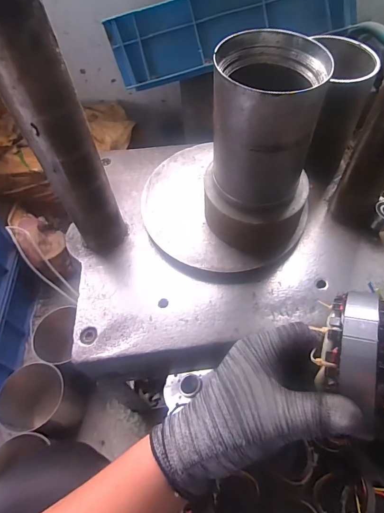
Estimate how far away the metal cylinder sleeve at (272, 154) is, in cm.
43.3
